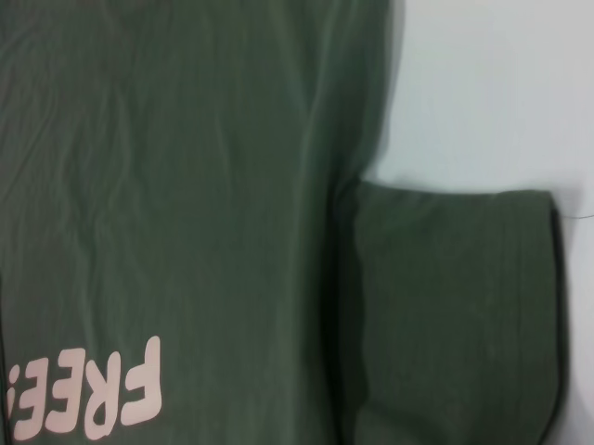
For this image, determine the depth of the surface at (443, 318). [centimetres]
22.9 cm
What's the camera's distance to the surface at (380, 170) in centimetres?
27.2 cm
Estimate the camera's range to the surface at (98, 91). [centimetres]
47.5 cm
